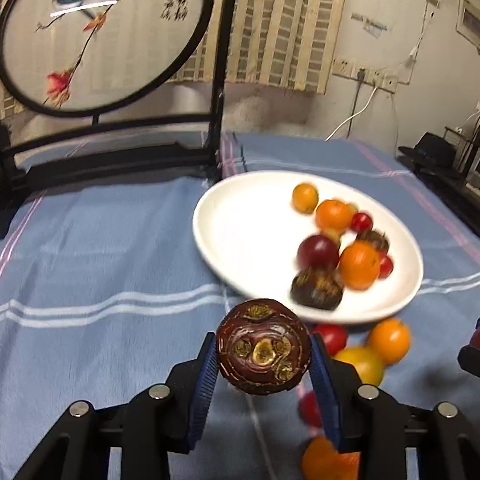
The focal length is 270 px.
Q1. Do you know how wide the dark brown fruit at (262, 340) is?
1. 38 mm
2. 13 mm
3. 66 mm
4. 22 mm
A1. 1

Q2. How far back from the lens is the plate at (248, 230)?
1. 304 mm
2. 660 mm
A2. 1

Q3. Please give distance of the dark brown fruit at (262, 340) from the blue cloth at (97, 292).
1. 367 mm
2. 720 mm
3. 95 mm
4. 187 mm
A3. 4

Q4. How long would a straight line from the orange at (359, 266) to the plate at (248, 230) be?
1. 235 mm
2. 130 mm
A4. 2

